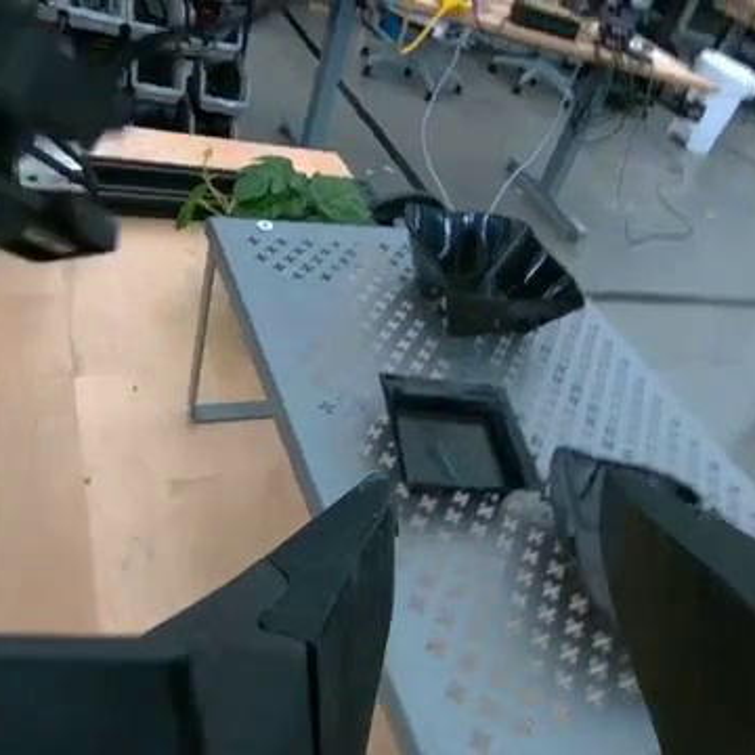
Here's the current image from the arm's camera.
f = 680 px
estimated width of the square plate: 57 millimetres
